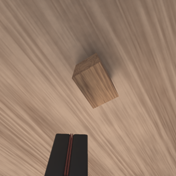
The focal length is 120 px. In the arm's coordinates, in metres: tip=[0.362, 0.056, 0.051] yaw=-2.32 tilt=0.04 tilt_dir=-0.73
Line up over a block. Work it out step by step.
Block: pixel (94, 81)
Going straight down, the gripper lands at: (78, 89)
Error right in the image ≈ 0.021 m
Error up in the image ≈ 0.039 m
Image right, in the arm's axes = (cos(yaw), sin(yaw)) = (cos(-2.32), sin(-2.32)) = (-0.681, -0.732)
Image up, in the arm's axes = (-sin(yaw), cos(yaw)) = (0.732, -0.681)
Move = error right × image right + error up × image up = 0.021 × (-0.681, -0.732) + 0.039 × (0.732, -0.681) = (0.014, -0.042) m
New position = tip + move = (0.362, 0.056) + (0.014, -0.042) = (0.376, 0.014) m
Distance to move = √(0.014² + (-0.042)²) = 0.044 m
Lined up to begin with (within 0.02 m)? 0.044 ≥ 0.02, so no
